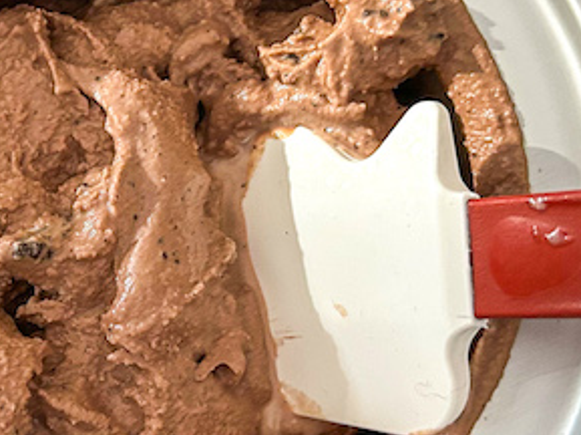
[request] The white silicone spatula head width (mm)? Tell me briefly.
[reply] I'd estimate 51 mm.
